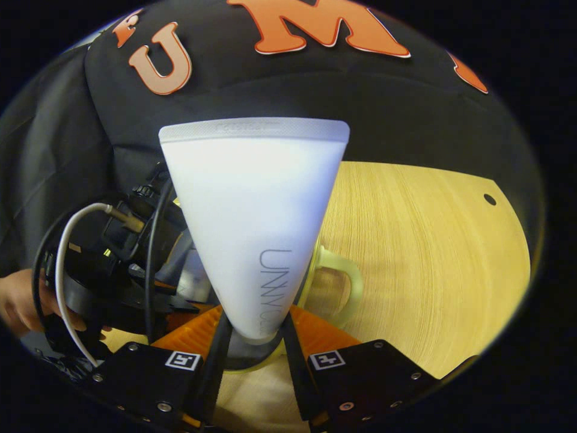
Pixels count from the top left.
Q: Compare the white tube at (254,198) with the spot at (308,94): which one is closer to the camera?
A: white tube at (254,198)
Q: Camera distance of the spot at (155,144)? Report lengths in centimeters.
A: 52.2
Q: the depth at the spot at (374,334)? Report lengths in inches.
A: 7.7
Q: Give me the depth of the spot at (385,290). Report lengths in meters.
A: 0.246
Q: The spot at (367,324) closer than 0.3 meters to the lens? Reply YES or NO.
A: YES.
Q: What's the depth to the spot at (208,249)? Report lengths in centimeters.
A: 6.5
